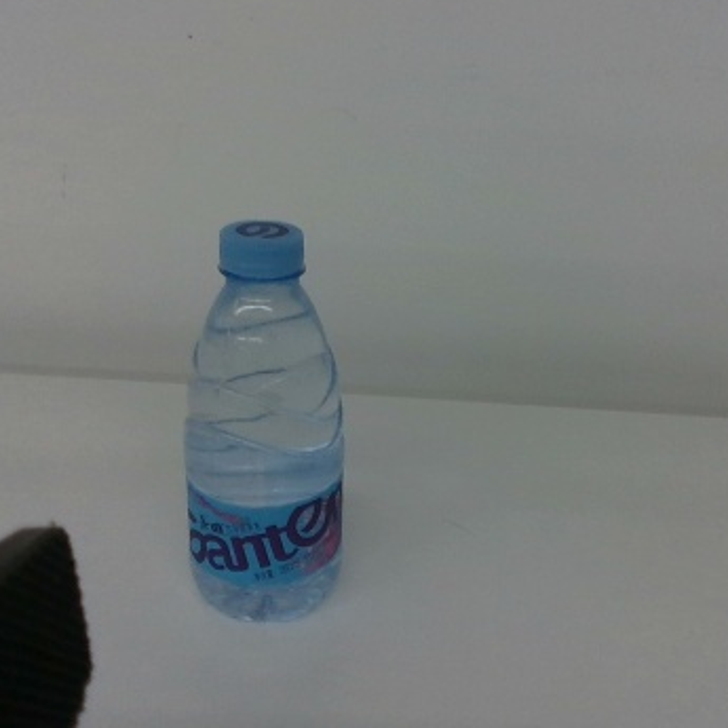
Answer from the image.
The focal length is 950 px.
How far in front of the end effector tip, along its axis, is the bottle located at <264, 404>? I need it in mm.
Around 232 mm.
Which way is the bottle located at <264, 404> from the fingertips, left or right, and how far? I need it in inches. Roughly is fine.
Left 3 in.
